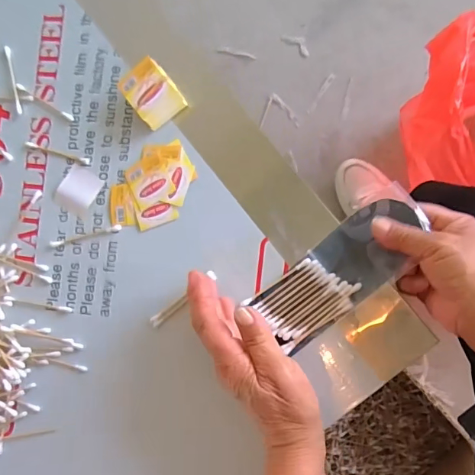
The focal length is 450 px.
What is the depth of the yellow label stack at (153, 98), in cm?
40.5
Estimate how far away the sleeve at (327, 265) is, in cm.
37.6
